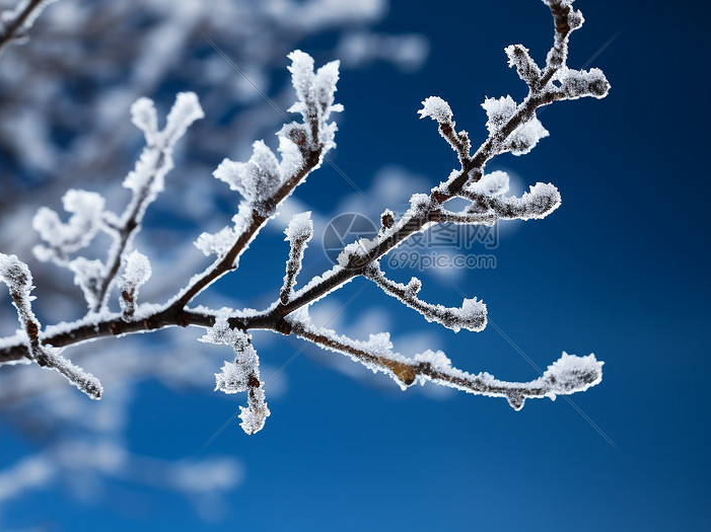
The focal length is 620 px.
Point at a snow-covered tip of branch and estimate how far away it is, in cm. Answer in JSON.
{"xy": [447, 373], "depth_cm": 14.2}
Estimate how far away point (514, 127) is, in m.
0.13
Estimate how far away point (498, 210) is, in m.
0.14
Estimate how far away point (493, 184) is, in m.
0.14
